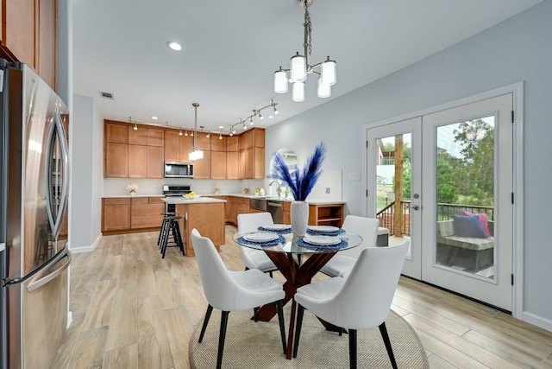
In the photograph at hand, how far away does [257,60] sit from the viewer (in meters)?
2.83

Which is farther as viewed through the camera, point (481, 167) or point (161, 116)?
point (161, 116)

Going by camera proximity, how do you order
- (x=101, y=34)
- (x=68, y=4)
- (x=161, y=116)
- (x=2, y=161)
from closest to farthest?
(x=2, y=161)
(x=68, y=4)
(x=101, y=34)
(x=161, y=116)

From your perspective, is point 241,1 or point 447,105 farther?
point 447,105

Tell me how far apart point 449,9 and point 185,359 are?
3.32m

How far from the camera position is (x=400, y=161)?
123 inches

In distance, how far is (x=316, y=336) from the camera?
1.84 metres

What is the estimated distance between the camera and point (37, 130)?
1.28 meters

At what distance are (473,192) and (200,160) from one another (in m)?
5.86

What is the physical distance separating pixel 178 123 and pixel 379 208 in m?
4.83

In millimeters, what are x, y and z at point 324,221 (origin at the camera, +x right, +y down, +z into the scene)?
(776, 591, 3883)

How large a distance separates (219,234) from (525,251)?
12.2ft

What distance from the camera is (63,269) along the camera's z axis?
1.58 meters

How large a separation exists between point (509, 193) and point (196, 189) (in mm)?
6494

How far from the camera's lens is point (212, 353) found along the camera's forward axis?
164cm

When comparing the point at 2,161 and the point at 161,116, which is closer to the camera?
the point at 2,161

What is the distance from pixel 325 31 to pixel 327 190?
8.48ft

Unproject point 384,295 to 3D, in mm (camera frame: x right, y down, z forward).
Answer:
(581, 593, 1309)

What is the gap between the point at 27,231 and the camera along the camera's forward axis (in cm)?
120

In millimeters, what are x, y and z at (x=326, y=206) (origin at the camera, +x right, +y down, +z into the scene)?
(797, 340, 3848)

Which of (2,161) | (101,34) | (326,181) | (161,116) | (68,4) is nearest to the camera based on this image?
(2,161)

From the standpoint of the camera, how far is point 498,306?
2.24 meters

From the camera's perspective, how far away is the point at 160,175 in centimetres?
617
